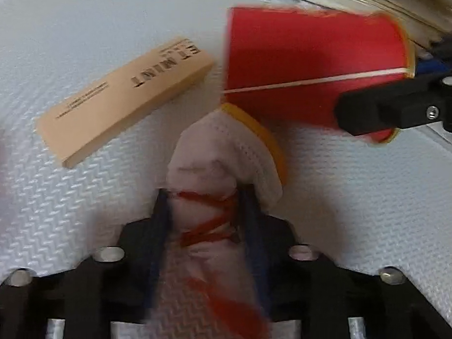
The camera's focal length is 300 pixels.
**Question:** I'd like to know the width of the tan mint box. I need it in centimetres. A rough figure will do. Write numbers in words.
**Answer:** Three centimetres

**Question:** How far is it from the tan mint box at pixel [127, 98] over to the white textured mat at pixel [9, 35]? I need it in centimetres. A rough figure will do. Write numbers in words.
**Answer:** Eleven centimetres

**Question:** Which is the more faraway one, the white sock or the white textured mat?
**Answer:** The white textured mat

